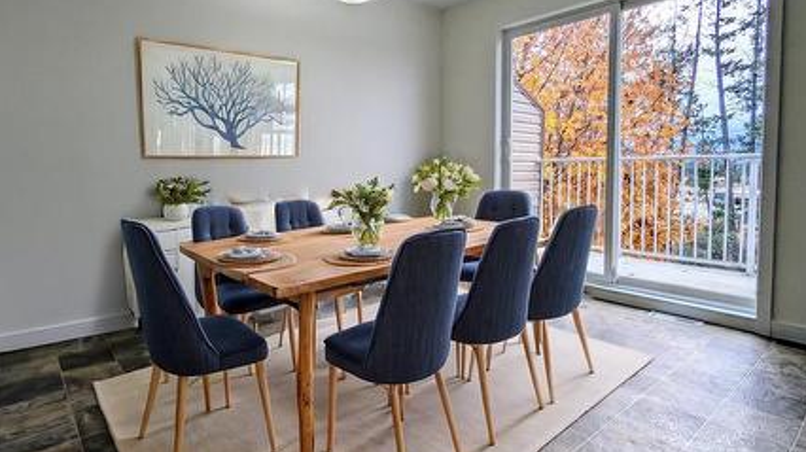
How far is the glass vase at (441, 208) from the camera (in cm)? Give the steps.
Opposite edges: (437, 194), (437, 222)
Physical span ~ 16.4 cm
Span in the image = 222 - 194 = 28 px
Focal length ~ 460 px
Depth = focal length * physical span / span in the image = 460 * 16.4 / 28 = 269.4 cm
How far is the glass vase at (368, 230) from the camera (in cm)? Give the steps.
Opposite edges: (371, 216), (371, 248)
Physical span ~ 14.6 cm
Span in the image = 248 - 216 = 32 px
Depth = focal length * physical span / span in the image = 460 * 14.6 / 32 = 209.9 cm
